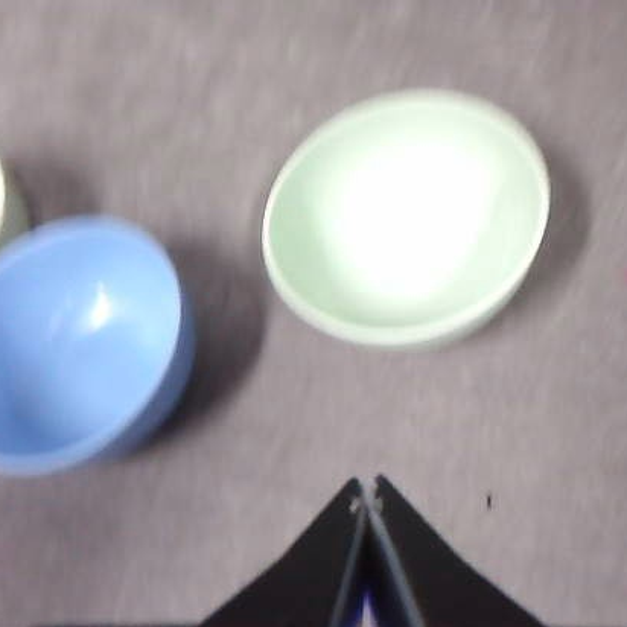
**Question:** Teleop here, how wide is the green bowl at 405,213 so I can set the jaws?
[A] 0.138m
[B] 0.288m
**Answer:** A

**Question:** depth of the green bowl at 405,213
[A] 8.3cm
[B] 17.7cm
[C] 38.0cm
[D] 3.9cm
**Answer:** C

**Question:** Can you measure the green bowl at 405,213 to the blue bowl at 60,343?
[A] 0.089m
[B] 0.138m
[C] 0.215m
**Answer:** C

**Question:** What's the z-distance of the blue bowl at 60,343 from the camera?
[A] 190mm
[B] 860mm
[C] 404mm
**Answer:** C

